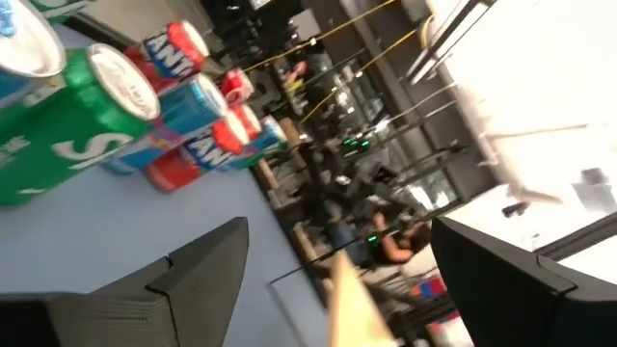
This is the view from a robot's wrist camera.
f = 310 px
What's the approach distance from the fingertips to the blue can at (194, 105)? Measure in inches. 8.9
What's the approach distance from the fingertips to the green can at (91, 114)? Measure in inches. 3.8
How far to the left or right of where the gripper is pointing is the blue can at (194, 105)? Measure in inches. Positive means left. 5.2
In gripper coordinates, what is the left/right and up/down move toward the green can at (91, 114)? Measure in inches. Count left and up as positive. 5.8, 1.0
